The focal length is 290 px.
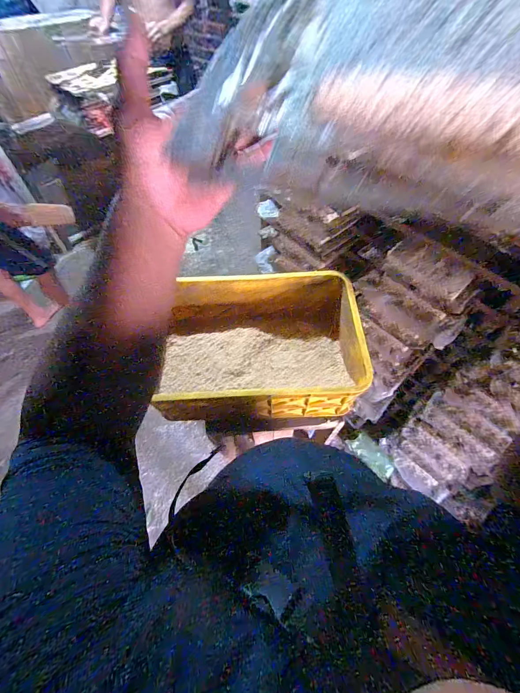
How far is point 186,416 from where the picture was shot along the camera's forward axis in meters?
0.900

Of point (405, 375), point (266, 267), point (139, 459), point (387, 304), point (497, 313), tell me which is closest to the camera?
point (497, 313)

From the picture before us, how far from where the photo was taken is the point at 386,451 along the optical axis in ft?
4.483

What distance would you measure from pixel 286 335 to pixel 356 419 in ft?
2.284

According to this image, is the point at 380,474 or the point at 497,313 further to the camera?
the point at 380,474

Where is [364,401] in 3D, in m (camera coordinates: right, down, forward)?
(0.471, 0.249, 1.301)

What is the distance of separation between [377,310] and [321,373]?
0.313m

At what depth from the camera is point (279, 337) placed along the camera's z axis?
0.956 meters

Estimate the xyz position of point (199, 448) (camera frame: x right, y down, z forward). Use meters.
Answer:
(-0.300, 0.508, 1.441)

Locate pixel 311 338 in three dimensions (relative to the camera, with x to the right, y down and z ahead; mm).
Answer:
(170, -25, 947)

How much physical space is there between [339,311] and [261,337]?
0.260 metres

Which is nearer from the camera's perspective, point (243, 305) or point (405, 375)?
point (243, 305)

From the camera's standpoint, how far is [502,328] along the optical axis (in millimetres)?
775

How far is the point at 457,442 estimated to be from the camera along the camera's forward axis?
3.552 feet

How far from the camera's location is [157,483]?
136.1 centimetres

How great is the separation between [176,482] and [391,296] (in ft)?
4.025

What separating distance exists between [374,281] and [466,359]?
1.190 ft

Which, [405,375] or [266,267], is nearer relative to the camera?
[405,375]

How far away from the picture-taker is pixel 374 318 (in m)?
0.997

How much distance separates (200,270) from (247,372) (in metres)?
1.491

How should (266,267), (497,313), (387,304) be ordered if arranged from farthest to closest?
1. (266,267)
2. (387,304)
3. (497,313)

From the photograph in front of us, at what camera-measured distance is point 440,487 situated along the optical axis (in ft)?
4.134

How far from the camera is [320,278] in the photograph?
2.963 feet
